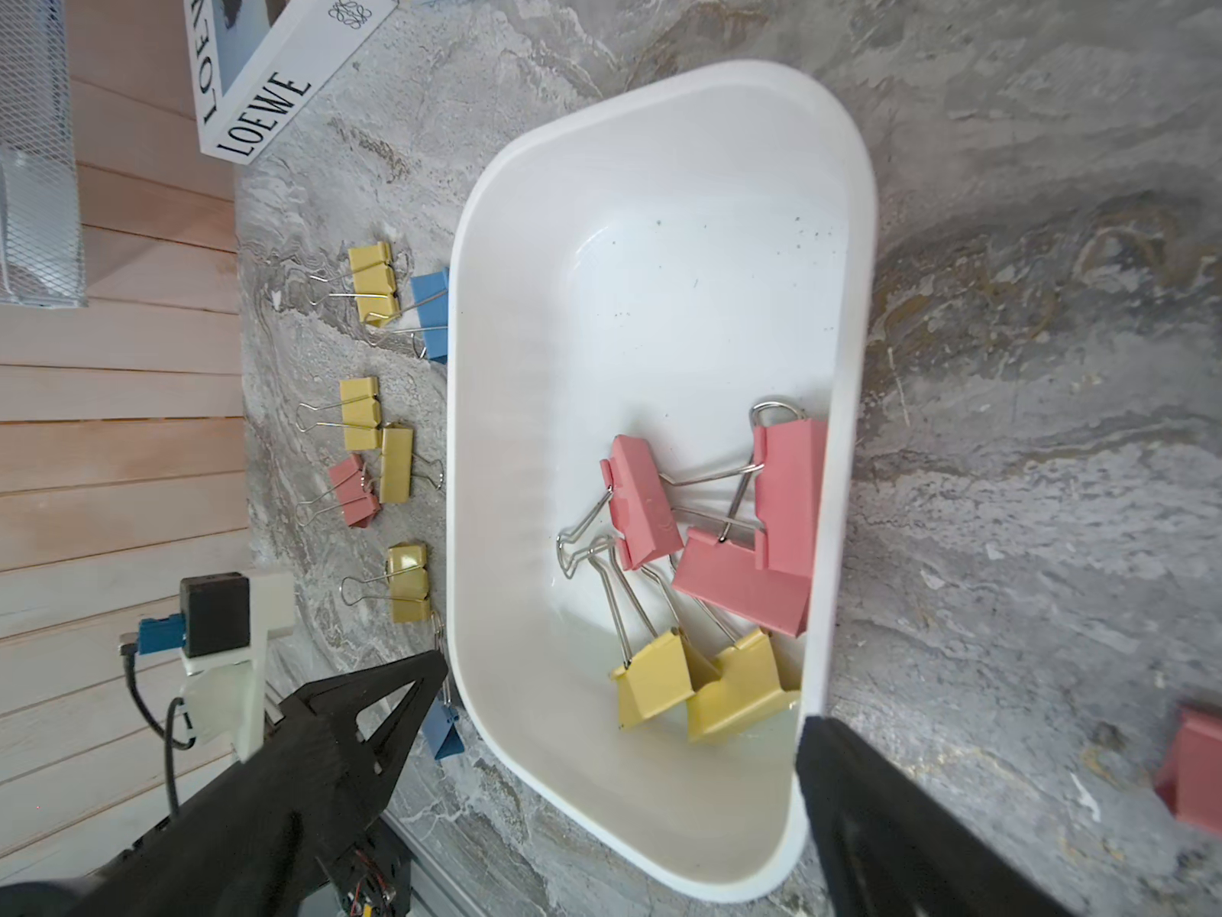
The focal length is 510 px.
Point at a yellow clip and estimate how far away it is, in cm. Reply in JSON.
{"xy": [397, 447], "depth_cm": 35.2}
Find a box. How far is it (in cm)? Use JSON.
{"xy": [270, 49], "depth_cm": 37.3}
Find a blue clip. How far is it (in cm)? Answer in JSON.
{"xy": [428, 288], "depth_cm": 31.4}
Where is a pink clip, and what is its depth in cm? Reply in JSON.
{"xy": [718, 575], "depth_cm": 20.5}
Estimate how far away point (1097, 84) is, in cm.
14.1
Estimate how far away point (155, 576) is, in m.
0.586
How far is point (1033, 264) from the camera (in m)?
0.153
